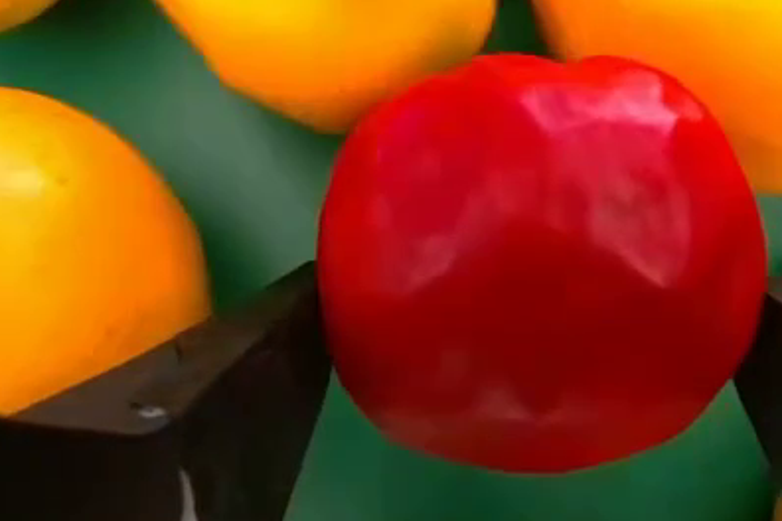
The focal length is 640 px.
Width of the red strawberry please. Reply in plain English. It's about 60mm across.
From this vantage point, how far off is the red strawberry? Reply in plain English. The depth is 74mm.
